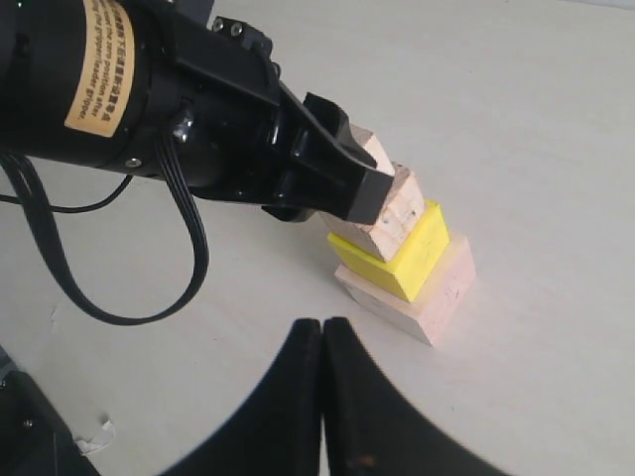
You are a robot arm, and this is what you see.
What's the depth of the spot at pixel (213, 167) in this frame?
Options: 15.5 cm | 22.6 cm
22.6 cm
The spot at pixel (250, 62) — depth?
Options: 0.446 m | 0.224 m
0.224 m
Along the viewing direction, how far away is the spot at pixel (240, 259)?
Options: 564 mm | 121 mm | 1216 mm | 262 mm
564 mm
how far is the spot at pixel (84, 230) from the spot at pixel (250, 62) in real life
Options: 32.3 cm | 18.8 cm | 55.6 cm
55.6 cm
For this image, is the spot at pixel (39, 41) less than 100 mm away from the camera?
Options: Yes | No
No
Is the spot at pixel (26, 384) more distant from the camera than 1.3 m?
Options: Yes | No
No
